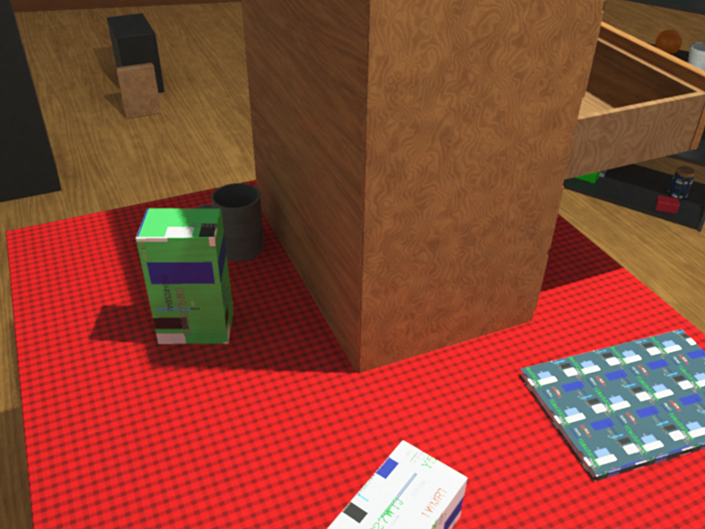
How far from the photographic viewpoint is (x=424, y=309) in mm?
875

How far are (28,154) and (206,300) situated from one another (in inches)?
71.26

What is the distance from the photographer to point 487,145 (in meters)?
0.762

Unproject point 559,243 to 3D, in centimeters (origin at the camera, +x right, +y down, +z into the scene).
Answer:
(33.0, -3.3, 112.6)

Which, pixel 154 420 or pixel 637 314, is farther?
pixel 637 314

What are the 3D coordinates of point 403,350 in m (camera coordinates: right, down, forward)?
(0.066, 0.111, 0.905)

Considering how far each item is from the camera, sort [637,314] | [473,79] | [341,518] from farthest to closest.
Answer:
[637,314], [473,79], [341,518]

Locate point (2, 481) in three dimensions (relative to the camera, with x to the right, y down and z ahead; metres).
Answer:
(-0.773, 0.480, 1.556)

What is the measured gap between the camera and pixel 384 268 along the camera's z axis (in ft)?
2.650

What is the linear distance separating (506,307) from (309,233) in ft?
0.921

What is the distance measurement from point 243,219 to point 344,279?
0.817 ft

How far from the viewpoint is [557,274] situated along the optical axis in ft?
3.489

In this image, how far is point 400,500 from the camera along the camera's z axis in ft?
2.210

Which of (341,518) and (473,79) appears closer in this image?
(341,518)

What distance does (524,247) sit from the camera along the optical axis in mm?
883

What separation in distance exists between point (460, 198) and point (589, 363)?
0.953ft

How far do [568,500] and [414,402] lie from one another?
0.673 feet

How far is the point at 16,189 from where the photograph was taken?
2.445 meters

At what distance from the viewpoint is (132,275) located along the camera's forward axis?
3.440 ft

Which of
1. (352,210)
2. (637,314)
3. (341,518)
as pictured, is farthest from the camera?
(637,314)

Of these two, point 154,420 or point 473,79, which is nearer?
point 473,79

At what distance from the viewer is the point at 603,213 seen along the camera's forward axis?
8.024 ft

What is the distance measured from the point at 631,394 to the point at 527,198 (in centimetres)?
27.3
